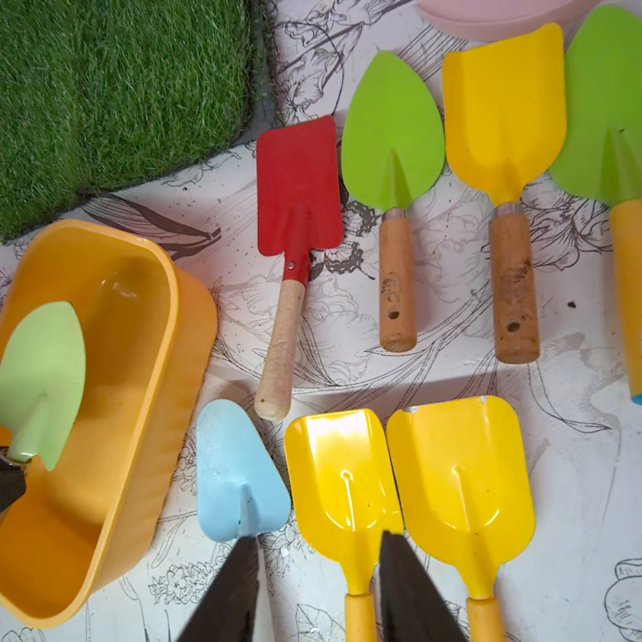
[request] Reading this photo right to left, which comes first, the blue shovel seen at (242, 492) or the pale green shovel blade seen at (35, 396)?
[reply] the blue shovel
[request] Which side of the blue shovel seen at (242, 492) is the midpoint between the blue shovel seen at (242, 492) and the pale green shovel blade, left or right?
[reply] left
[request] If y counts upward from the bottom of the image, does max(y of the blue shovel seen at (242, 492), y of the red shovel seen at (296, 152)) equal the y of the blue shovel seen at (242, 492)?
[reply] no
